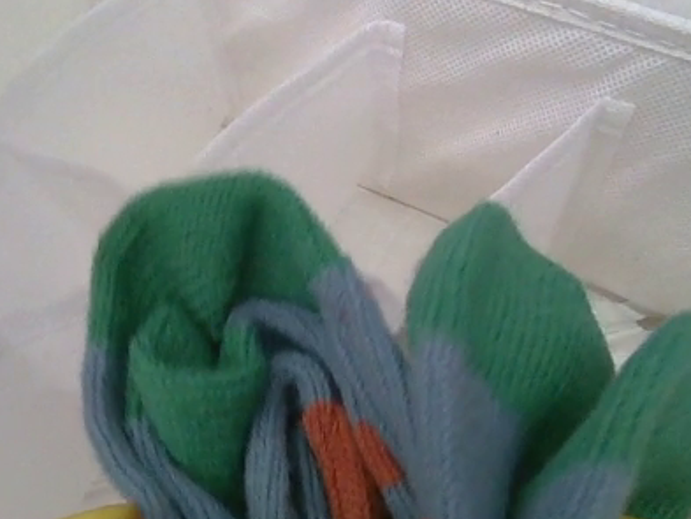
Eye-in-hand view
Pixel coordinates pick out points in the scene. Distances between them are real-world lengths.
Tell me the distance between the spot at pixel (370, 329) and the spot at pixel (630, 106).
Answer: roughly 0.113 m
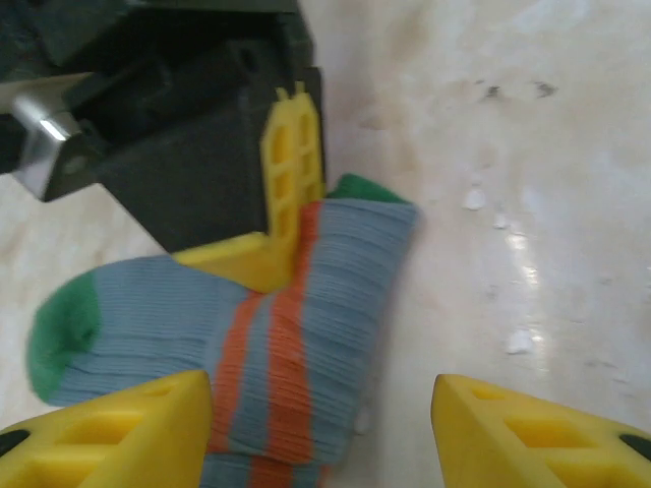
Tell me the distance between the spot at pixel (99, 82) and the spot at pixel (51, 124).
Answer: roughly 0.034 m
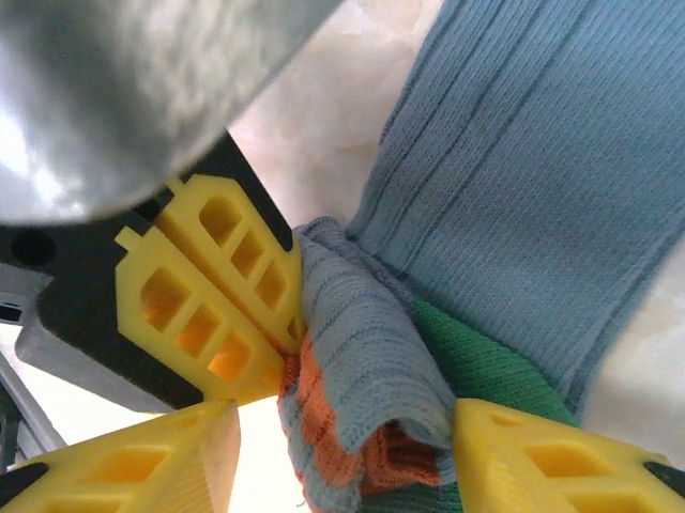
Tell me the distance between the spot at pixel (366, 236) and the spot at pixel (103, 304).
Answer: roughly 0.083 m
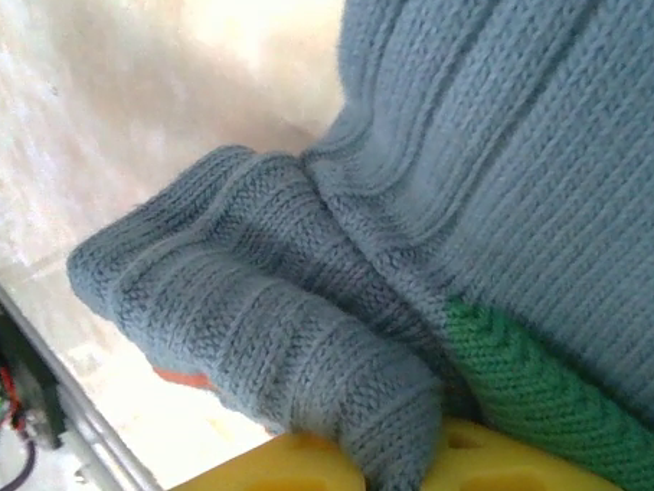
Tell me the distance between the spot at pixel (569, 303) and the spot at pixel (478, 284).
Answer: roughly 0.012 m
